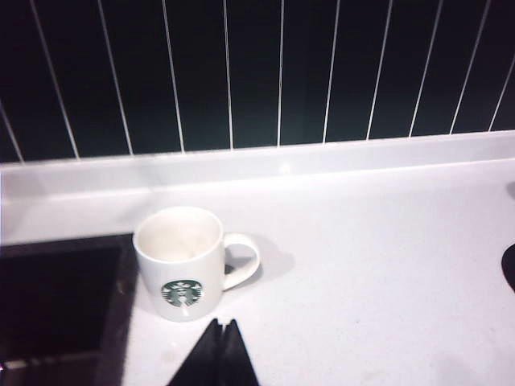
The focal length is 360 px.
width of the mug in cm?

approx. 9.6 centimetres

Can you see whether the mug or the sink is farther from the camera?

the sink

